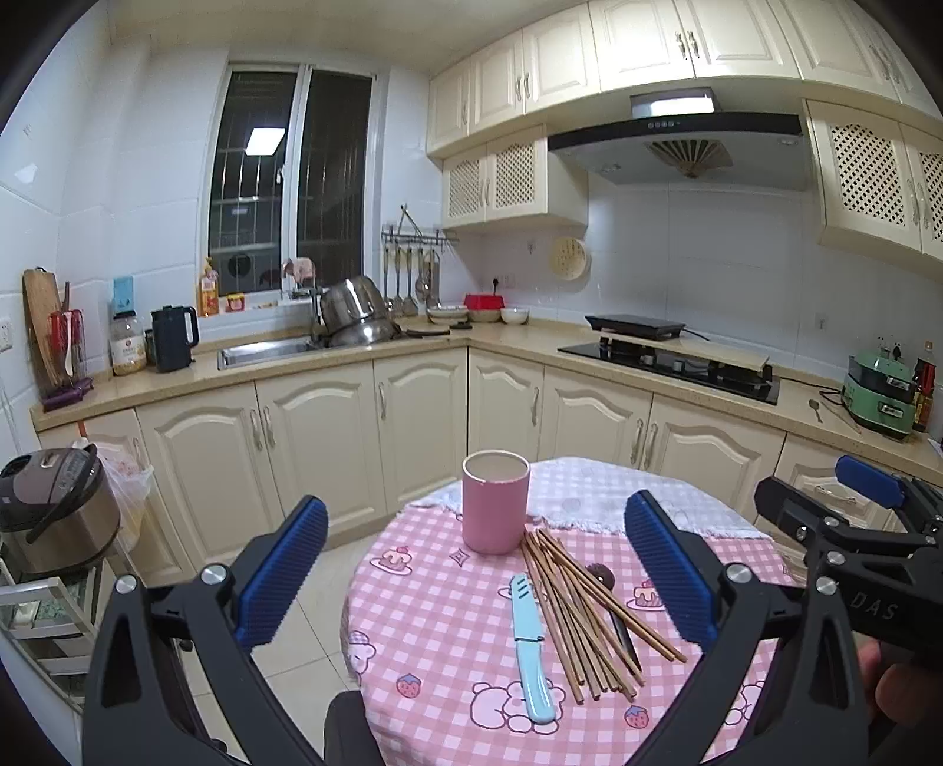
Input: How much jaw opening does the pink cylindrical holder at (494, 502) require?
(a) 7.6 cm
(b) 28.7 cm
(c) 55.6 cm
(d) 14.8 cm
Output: (a) 7.6 cm
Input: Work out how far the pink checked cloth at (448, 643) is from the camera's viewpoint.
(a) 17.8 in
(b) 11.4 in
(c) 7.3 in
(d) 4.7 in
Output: (b) 11.4 in
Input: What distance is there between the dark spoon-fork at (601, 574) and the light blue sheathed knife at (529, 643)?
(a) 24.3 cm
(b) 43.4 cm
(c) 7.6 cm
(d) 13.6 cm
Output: (d) 13.6 cm
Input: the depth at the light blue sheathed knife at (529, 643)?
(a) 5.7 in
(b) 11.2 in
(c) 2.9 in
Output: (b) 11.2 in
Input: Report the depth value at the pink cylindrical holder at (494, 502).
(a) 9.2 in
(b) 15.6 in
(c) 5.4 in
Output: (b) 15.6 in
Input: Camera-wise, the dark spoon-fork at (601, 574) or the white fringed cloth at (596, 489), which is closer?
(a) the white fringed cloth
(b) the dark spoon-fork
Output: (b) the dark spoon-fork
